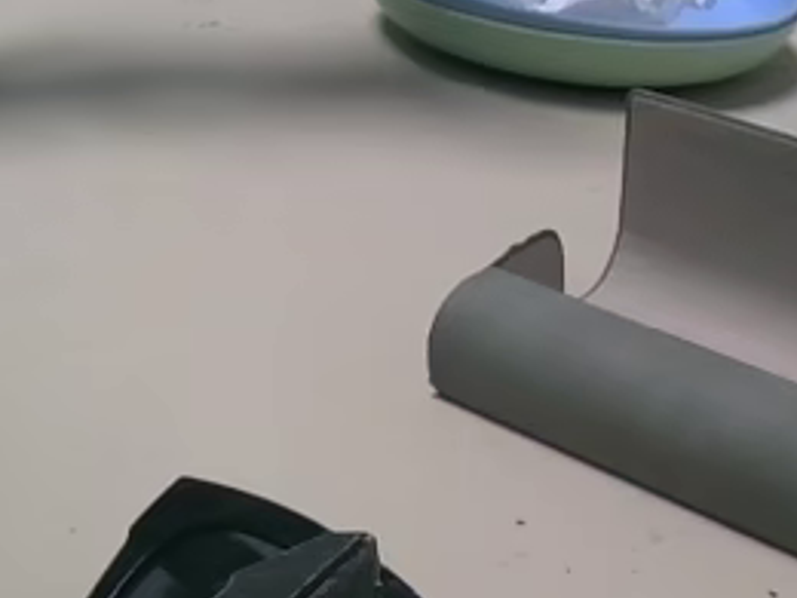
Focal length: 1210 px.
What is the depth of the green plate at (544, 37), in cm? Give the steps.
Real span ~ 14.8 cm
Opposite edges: (388, 17), (758, 65)
Span in pixels = sqrt((758 - 388)**2 + (65 - 17)**2) = 373 px
Distance from the camera = focal length * real span / span in pixels = 1210 * 14.8 / 373 = 48.0 cm
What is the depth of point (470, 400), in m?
0.271
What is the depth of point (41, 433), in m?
0.241
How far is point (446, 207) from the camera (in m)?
0.361
